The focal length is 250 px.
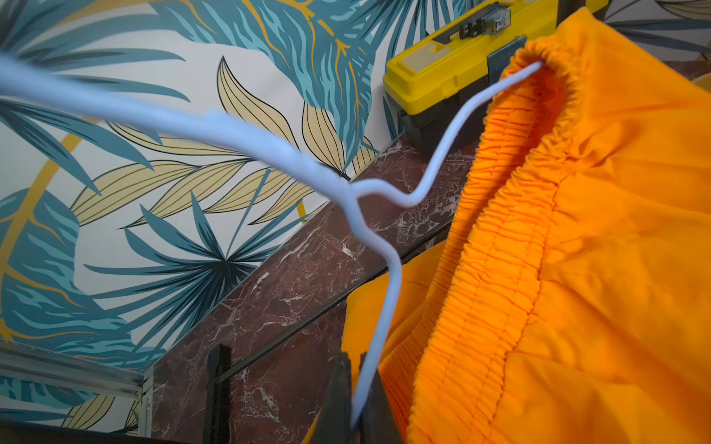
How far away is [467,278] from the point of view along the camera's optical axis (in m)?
0.14

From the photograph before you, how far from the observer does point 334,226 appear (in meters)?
0.56

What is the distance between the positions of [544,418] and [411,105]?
43.2 centimetres

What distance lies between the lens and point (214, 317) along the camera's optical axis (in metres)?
0.55

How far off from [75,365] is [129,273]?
7.71 inches

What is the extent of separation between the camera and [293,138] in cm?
55.7

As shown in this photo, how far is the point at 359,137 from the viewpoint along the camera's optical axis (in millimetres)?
651

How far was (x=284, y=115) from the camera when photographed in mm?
528

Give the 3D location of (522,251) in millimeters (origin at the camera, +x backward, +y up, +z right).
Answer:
(-137, -15, 92)

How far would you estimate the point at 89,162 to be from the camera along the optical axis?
0.39 m

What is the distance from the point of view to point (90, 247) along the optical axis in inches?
16.99

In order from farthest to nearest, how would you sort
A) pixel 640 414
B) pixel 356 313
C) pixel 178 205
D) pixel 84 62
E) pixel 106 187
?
pixel 178 205
pixel 106 187
pixel 84 62
pixel 356 313
pixel 640 414

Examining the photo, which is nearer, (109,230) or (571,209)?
(571,209)

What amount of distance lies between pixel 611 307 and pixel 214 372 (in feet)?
1.70

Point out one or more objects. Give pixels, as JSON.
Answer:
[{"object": "pale blue wire hanger", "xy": [395, 278]}]

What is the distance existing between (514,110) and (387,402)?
0.17 meters

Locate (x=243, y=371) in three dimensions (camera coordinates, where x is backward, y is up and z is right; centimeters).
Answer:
(-44.0, -25.0, -19.8)
